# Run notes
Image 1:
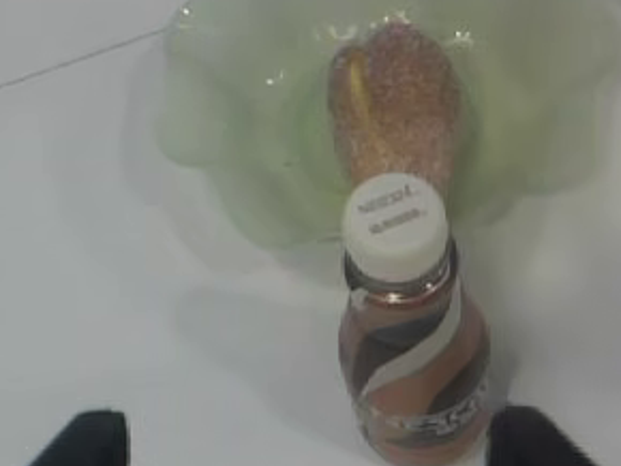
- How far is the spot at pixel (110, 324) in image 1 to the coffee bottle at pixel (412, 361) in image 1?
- 193 millimeters
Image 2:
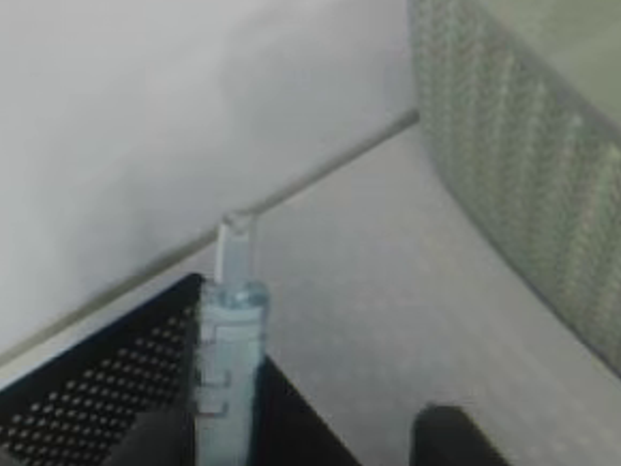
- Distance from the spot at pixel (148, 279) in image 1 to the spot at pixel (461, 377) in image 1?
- 193 millimeters
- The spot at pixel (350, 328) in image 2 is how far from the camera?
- 289 millimeters
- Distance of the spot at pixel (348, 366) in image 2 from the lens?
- 282 millimeters
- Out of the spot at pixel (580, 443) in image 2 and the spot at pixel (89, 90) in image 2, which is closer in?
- the spot at pixel (580, 443) in image 2
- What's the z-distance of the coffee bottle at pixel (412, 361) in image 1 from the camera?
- 364 millimeters
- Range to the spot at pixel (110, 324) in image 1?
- 505 millimeters
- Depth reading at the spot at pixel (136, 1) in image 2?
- 367 millimeters
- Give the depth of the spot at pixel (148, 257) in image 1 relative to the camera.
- 522 millimeters
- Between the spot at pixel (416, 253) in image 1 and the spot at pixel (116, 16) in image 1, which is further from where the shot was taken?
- the spot at pixel (116, 16) in image 1
